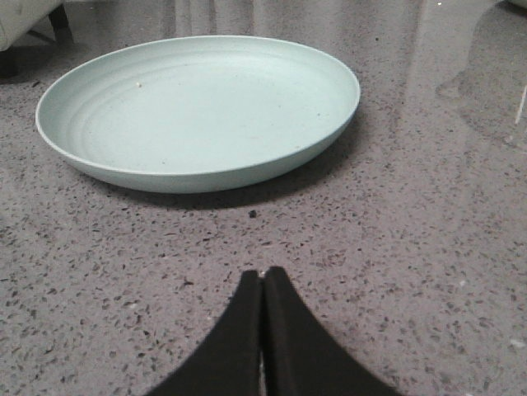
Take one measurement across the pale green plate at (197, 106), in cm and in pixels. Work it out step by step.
Real size: about 18.3 cm
Opposite edges: (36, 125), (358, 103)
Size in pixels = sqrt((358 - 36)^2 + (125 - 103)^2) = 323 px
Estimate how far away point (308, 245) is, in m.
0.19
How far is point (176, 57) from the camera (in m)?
0.34
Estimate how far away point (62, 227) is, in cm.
20.0
